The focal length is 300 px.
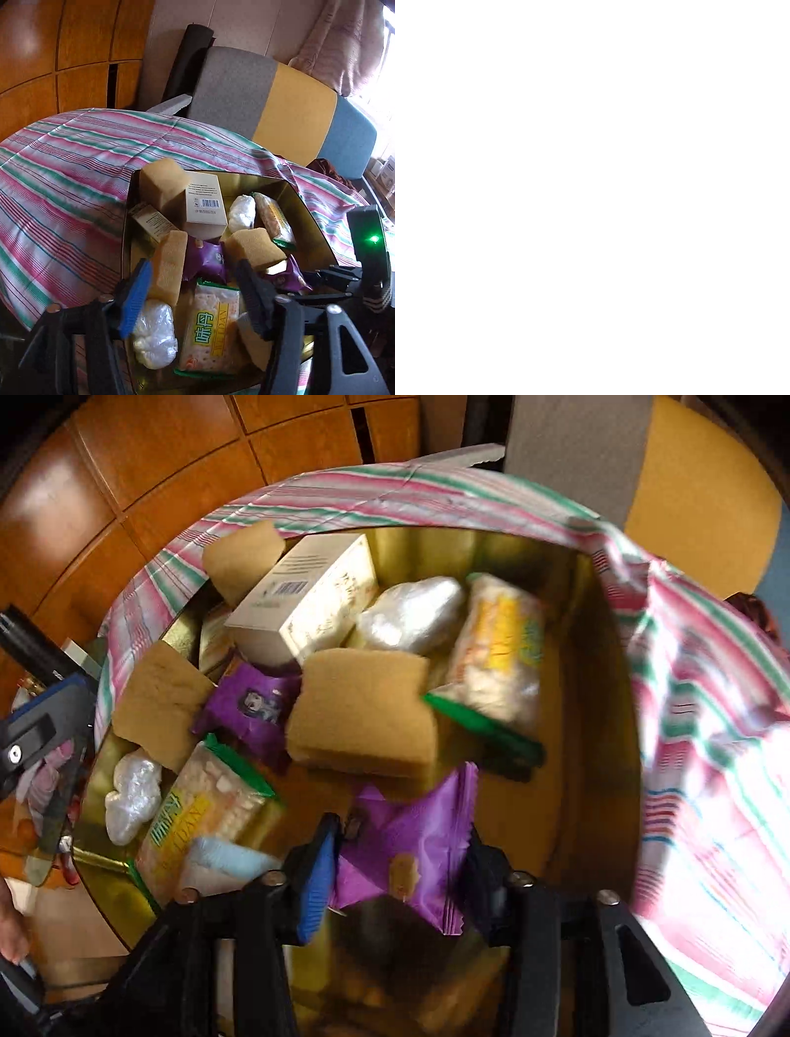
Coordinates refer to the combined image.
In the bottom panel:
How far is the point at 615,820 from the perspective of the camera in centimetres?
9.0

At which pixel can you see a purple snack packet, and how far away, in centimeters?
(410, 849), 9.6 centimeters

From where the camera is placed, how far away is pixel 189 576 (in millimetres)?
314

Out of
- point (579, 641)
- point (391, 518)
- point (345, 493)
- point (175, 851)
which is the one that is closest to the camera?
point (175, 851)

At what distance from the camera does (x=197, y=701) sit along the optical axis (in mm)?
147

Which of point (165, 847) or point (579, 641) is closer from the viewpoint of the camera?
point (165, 847)

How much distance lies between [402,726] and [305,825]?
2.88 inches

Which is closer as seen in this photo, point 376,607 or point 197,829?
point 197,829

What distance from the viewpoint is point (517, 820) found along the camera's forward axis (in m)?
0.13

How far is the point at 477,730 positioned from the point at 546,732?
4.7cm

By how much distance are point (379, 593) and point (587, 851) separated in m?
0.21

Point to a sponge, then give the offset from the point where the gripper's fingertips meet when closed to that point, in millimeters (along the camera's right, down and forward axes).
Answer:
(363, 716), offset (-13, -47, -3)

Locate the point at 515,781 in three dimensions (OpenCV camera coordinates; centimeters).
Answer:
(6.0, 2.0, 13.8)

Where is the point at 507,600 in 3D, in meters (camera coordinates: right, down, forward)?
(0.063, -0.077, 0.145)

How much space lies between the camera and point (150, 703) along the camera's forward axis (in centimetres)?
12.0

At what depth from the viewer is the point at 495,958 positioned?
0.11m

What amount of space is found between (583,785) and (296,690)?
0.16 metres

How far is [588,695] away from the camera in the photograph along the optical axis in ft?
0.45

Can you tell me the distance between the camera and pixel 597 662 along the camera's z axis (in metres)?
0.13
